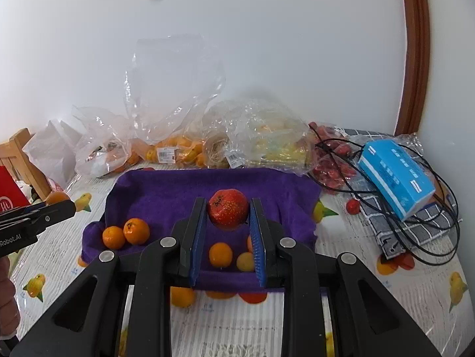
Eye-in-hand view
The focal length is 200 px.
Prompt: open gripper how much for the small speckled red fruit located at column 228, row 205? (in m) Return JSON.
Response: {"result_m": 0.022}

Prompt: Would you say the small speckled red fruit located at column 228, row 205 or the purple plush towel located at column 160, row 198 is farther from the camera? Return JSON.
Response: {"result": "purple plush towel"}

